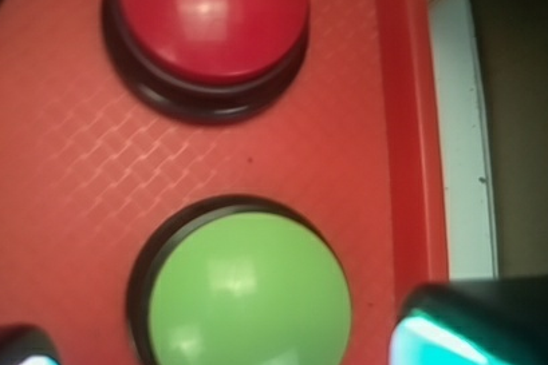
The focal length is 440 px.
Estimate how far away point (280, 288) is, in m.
0.148
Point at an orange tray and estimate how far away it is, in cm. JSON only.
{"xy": [373, 120], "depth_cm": 19.8}
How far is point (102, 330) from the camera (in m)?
0.168
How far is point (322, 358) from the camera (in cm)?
14.9
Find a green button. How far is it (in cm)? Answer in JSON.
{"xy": [247, 314], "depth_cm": 14.5}
